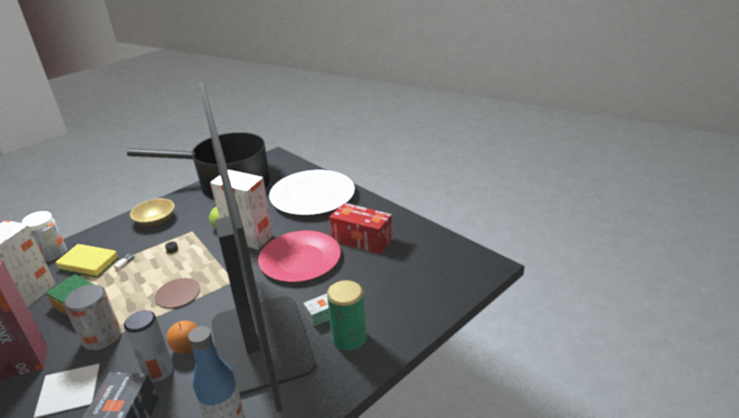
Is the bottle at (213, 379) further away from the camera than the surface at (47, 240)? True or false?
false
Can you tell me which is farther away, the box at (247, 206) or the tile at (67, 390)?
the box
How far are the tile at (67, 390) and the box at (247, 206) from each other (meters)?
approx. 0.50 metres
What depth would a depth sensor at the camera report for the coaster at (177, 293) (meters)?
approx. 1.20 metres
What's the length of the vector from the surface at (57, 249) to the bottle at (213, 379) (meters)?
approx. 0.75 metres
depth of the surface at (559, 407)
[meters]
approx. 1.84 metres
